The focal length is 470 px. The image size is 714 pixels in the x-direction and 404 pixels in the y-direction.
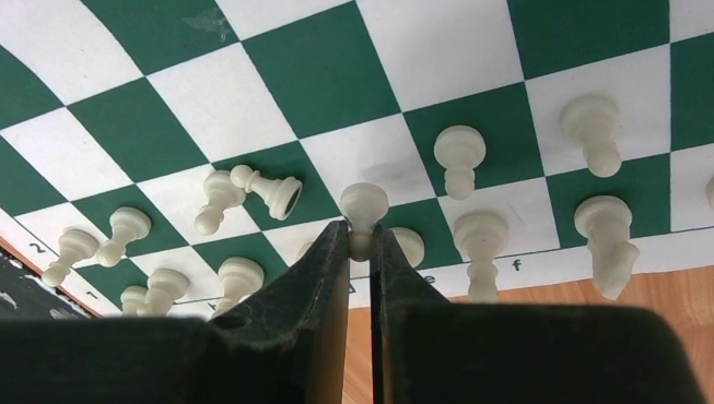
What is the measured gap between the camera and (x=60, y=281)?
0.205 m

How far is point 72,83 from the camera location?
0.513ft

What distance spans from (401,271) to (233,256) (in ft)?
0.414

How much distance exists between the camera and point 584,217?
0.153 meters

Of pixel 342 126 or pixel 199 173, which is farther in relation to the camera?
pixel 199 173

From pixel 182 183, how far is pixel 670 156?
0.553 ft

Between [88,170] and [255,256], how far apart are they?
0.073m

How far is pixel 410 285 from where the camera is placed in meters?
0.092

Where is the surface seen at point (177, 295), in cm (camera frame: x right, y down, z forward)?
(-8.4, 4.4, 22.6)

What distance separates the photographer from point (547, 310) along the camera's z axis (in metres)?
0.034

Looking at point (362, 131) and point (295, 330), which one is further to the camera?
point (362, 131)

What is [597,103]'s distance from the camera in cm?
12.7

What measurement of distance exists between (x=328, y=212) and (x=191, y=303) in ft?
0.346

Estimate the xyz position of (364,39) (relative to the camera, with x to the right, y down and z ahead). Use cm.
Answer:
(0.2, -4.5, 12.8)

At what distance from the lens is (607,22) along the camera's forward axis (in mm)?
113

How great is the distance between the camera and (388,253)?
11.2cm

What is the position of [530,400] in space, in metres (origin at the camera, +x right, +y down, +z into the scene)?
(0.011, 0.013, 0.030)

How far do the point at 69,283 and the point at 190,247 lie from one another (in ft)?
0.283

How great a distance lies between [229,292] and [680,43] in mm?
185

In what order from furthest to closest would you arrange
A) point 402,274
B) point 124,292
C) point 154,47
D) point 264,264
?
point 124,292, point 264,264, point 154,47, point 402,274

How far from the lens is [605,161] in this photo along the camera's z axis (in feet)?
0.394

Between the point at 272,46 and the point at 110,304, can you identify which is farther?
the point at 110,304

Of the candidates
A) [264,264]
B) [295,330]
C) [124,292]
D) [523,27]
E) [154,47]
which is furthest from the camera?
[124,292]
